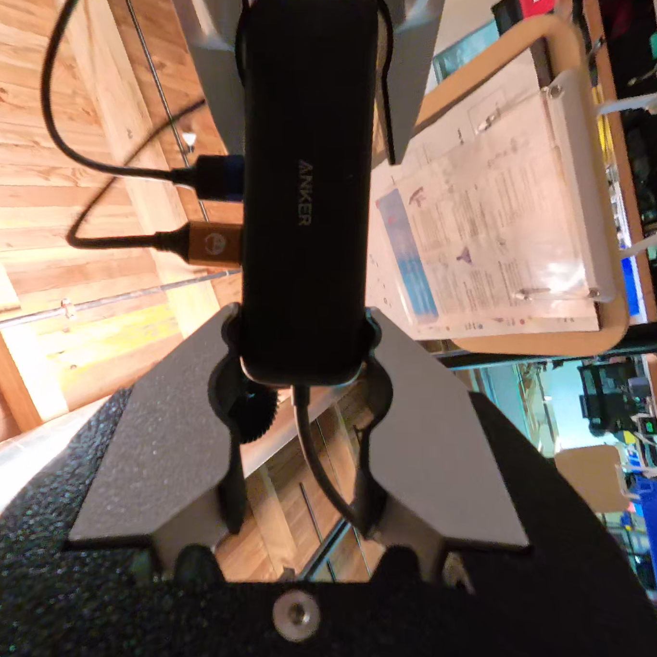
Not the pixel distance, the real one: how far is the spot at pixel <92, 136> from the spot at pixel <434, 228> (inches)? 123 in.
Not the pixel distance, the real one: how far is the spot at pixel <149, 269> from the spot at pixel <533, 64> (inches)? 117 in.
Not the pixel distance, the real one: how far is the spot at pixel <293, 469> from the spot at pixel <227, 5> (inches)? 155 in.
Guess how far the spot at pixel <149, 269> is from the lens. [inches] 114 in.
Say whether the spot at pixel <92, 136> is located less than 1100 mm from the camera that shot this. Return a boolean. False
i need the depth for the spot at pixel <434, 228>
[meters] 0.56 m.
